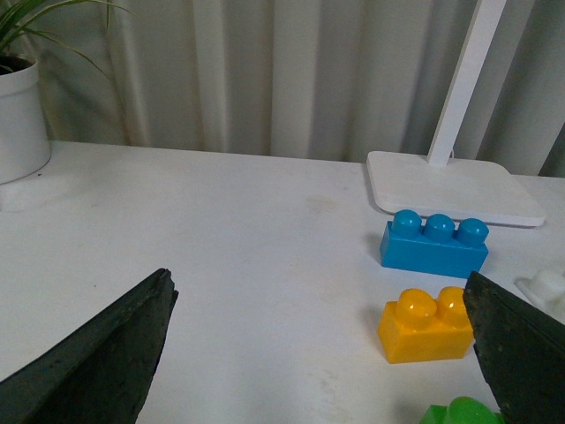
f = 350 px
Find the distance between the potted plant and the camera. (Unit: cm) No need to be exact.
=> 47 centimeters
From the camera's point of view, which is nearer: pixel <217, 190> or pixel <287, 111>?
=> pixel <217, 190>
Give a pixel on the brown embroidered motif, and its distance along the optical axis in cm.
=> brown embroidered motif not found
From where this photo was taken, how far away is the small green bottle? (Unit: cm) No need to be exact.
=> not found
